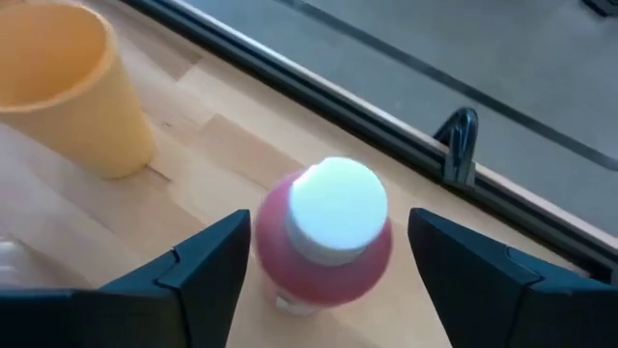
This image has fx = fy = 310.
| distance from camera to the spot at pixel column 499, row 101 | 150 cm |
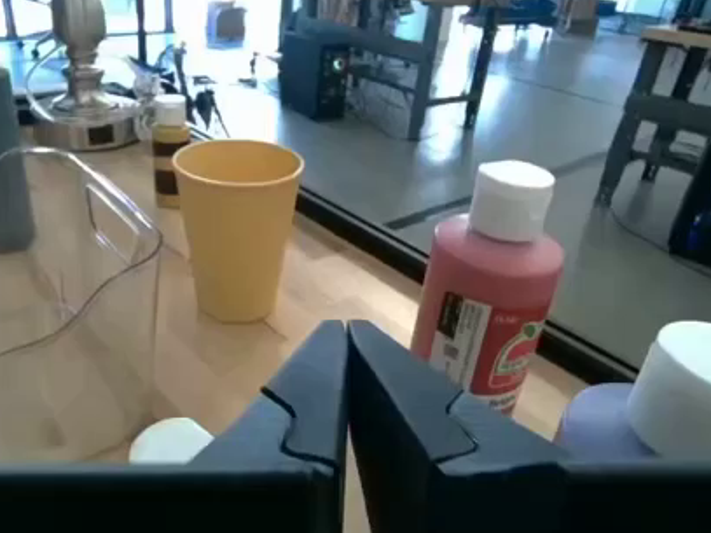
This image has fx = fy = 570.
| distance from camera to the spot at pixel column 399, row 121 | 364 cm |
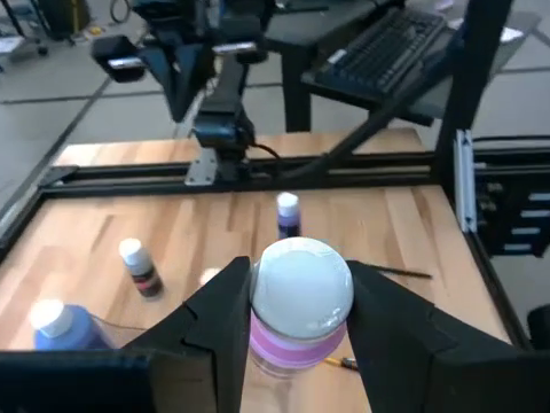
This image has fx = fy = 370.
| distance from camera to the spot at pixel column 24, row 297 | 53 cm |
